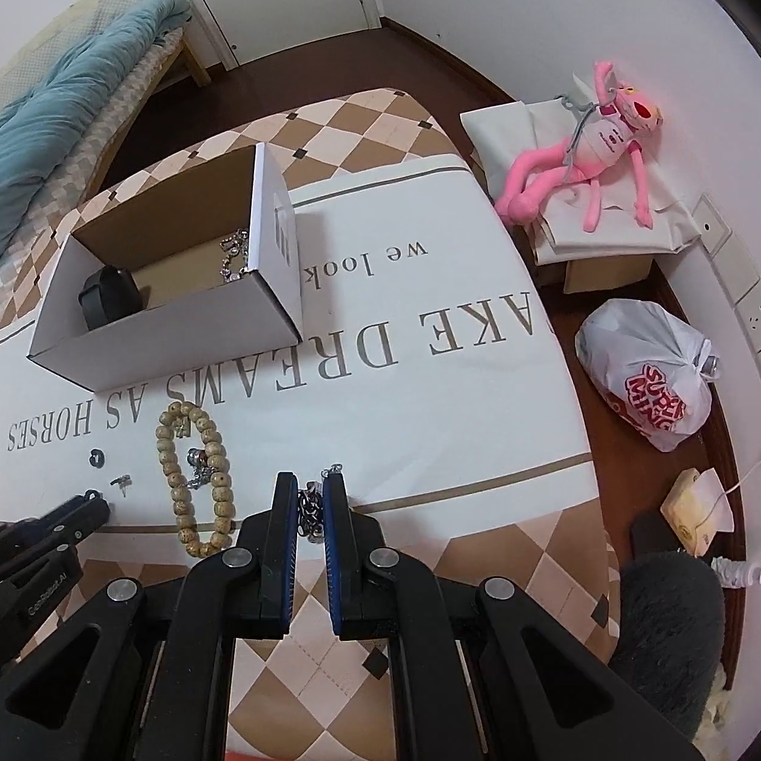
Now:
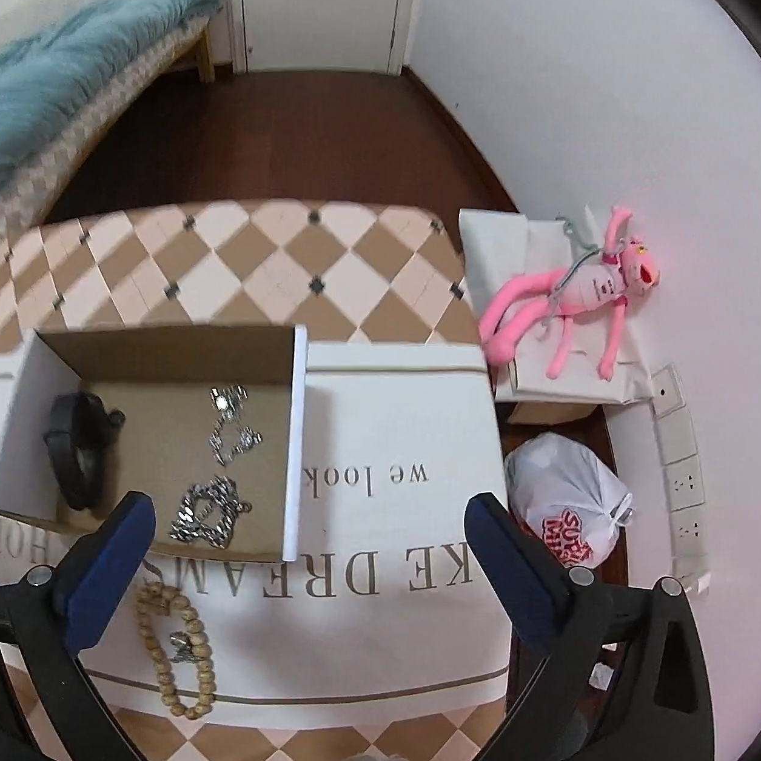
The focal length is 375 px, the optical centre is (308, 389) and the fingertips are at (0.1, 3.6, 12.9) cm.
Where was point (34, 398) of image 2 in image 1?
[70, 280]
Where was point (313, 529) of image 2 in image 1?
[318, 314]
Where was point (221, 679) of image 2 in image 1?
[239, 498]
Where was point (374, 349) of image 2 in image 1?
[354, 175]
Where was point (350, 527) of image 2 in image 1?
[355, 305]
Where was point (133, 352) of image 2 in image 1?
[147, 226]
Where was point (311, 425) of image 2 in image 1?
[307, 237]
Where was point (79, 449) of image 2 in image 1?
[109, 305]
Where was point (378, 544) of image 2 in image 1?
[387, 315]
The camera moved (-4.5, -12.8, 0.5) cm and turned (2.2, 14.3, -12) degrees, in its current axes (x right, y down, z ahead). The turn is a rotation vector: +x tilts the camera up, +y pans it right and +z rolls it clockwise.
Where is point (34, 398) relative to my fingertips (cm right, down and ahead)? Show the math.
Match in image 1: (70, 280)
Lens distortion: too large to triangulate
Depth by eye: about 19.7 cm
Right of the camera: about -17.9 cm
Down from the camera: about 0.6 cm
From the fingertips = (right, down, depth) - fingertips = (-17.9, 0.6, 19.7) - (0.1, 3.6, 12.9) = (-18.0, -3.0, 6.8) cm
Would closing now pinch that exact spot? no
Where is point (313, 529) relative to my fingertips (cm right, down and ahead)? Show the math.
Match in image 1: (318, 314)
Lens distortion: small
With the camera's turn undone = (318, 314) rotated by (-2.2, -14.3, 12) degrees = (238, 321)
Parallax in y = 321 - 529 = -208 px
Pixels from centre = 321 - 389 = -68 px
Depth = (focal length * move down - pixels from centre * move ahead) / parallax = (375 * (-12.8) - (-68) * 0.5) / (-208) = (-4800 - (-34)) / (-208) = -4766 / (-208) = 22.9 cm
Right of the camera: about 0.3 cm
Down from the camera: about 9.0 cm
From the fingertips = (right, down, depth) - fingertips = (0.3, 9.0, 22.9) - (0.1, 3.6, 12.9) = (0.2, 5.4, 10.0) cm
Would closing now pinch that exact spot? no
